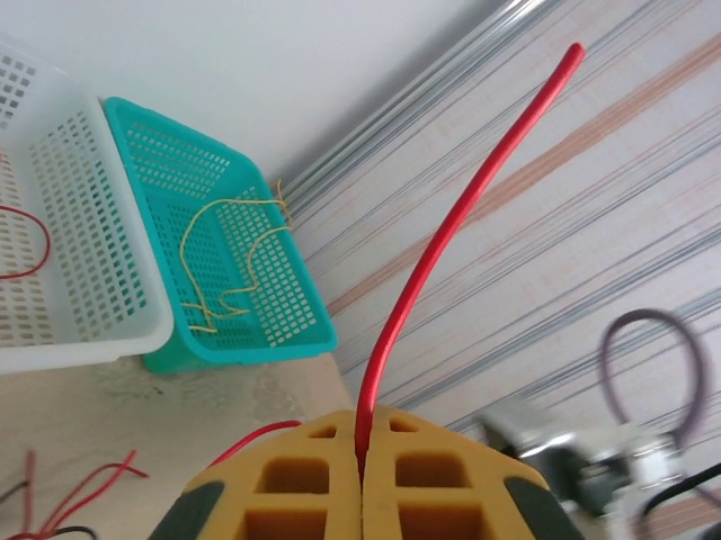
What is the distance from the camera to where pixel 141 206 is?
443mm

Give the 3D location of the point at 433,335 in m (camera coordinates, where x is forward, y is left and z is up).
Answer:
(0.778, -0.137, -0.122)

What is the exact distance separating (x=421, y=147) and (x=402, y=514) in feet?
2.670

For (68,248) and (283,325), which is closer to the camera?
(68,248)

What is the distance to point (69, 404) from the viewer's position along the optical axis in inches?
15.12

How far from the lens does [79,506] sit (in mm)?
347

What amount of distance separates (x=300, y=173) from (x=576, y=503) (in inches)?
33.12

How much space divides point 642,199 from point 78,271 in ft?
2.441

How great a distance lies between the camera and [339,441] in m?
0.076

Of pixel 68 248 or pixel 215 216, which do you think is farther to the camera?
pixel 215 216

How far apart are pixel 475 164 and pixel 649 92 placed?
10.75 inches

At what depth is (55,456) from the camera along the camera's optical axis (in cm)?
35.4

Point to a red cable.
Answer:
(443,234)

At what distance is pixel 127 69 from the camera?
0.600 metres

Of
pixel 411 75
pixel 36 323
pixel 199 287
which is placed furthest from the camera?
pixel 411 75

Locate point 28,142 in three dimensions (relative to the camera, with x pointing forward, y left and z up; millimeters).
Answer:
(480, 362, 138)

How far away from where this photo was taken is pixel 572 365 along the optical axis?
67.3cm

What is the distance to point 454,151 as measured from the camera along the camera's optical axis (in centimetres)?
79.3
